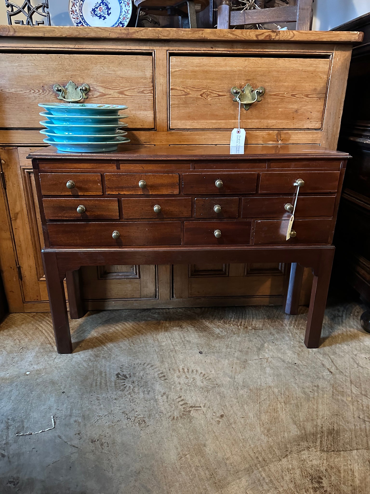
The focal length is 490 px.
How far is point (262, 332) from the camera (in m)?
1.537
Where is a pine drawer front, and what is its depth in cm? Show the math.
Location: (230, 71)
Edge pixels: (169, 94), (326, 89)
Size in the image = sqrt((326 - 169)^2 + (94 - 89)^2) = 157 px
Real size ≈ 44.9 cm
Distance = focal length * real size / size in the image = 490 * 44.9 / 157 = 140.1 cm
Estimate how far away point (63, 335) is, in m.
1.400
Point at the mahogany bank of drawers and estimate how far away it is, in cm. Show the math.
Location: (187, 214)
Edge pixels: (41, 219), (337, 204)
Size in the image = sqrt((337 - 41)^2 + (219 - 204)^2) = 296 px
Real size ≈ 77.1 cm
Distance = focal length * real size / size in the image = 490 * 77.1 / 296 = 127.6 cm
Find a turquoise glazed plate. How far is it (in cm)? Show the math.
Location: (82, 108)
Edge pixels: (38, 105), (125, 108)
Size in the image = sqrt((125 - 38)^2 + (108 - 105)^2) = 87 px
Real size ≈ 21.7 cm
Distance = focal length * real size / size in the image = 490 * 21.7 / 87 = 122.2 cm
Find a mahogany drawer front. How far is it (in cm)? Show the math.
Location: (106, 232)
Edge pixels: (49, 235), (180, 233)
Size in the image = sqrt((180 - 49)^2 + (235 - 233)^2) = 131 px
Real size ≈ 34.4 cm
Distance = focal length * real size / size in the image = 490 * 34.4 / 131 = 128.7 cm
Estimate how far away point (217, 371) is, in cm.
135.4
